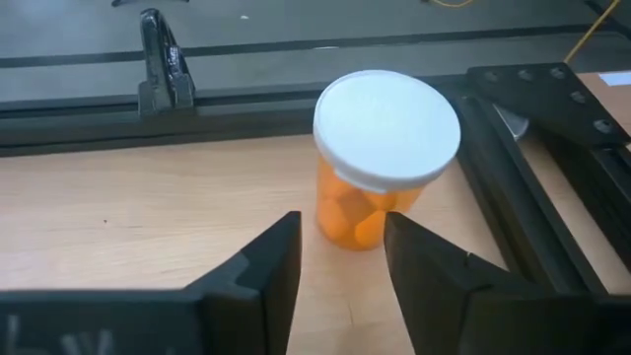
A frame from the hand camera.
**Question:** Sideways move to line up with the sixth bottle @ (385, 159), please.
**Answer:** 10 millimetres right

